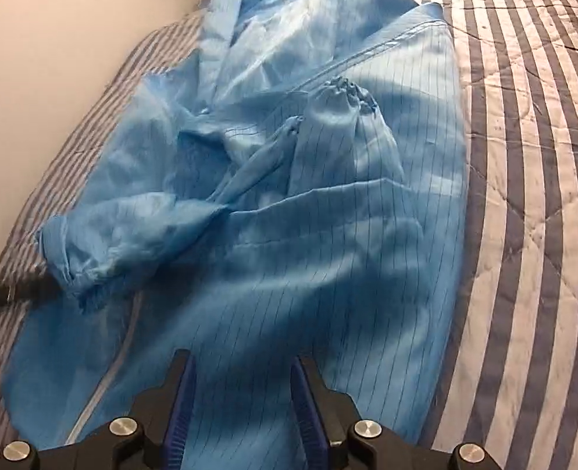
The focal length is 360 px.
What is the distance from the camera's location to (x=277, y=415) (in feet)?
0.426

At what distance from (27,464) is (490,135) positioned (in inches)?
9.79

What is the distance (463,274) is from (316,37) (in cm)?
22.5

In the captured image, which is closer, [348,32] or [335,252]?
[335,252]

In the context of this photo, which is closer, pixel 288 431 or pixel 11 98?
pixel 288 431

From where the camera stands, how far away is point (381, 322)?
131mm

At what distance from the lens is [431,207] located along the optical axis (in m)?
0.162

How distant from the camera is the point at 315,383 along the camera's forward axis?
0.307 feet

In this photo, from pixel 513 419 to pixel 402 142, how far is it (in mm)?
148

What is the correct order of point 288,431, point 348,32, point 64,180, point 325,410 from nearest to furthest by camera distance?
point 325,410 < point 288,431 < point 348,32 < point 64,180

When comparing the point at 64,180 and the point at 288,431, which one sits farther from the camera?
the point at 64,180

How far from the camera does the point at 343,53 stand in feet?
0.841

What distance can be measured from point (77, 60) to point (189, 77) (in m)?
0.313

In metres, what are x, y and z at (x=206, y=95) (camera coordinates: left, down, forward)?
(0.074, -0.132, 0.312)

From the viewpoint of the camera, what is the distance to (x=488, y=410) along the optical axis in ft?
0.401

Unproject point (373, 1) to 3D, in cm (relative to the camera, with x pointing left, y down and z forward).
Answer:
(-8.3, -20.7, 26.4)

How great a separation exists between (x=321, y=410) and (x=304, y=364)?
26 millimetres

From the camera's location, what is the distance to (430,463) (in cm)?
6.6

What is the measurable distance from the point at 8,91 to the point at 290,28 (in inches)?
17.65

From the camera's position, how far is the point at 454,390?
0.134 m

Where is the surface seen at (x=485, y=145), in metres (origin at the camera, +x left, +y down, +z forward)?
(-0.118, -0.054, 0.186)

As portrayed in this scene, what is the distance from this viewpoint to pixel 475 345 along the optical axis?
0.139m

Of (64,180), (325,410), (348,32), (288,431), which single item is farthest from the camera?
(64,180)
